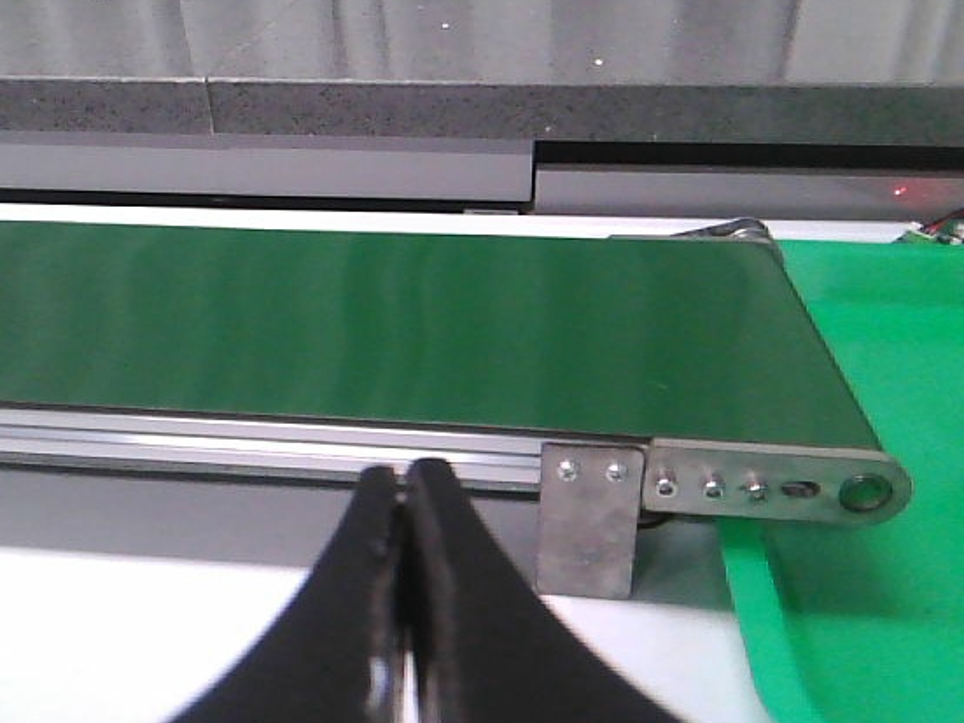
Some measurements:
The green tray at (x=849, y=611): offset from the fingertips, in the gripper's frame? 15.3 cm to the right / 13.9 cm down / 14.8 cm forward
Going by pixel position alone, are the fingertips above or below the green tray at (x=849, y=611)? Above
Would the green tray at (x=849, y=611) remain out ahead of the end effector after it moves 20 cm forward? No
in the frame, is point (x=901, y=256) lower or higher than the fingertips Higher
